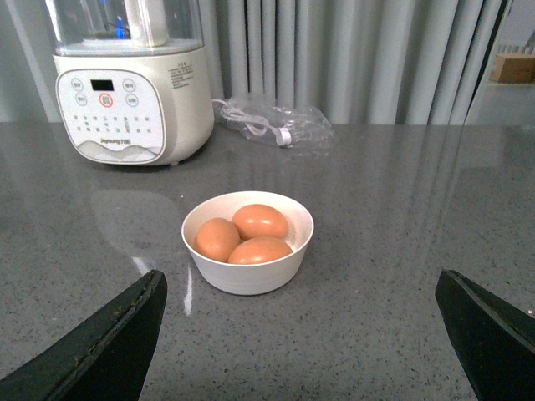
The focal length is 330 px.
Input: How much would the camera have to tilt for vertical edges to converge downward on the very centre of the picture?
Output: approximately 61°
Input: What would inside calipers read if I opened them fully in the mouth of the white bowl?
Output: approximately 11.1 cm
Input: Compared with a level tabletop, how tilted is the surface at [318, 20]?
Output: approximately 87°
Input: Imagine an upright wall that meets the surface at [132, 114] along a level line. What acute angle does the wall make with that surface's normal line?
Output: approximately 90°
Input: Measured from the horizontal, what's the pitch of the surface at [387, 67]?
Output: approximately 85°
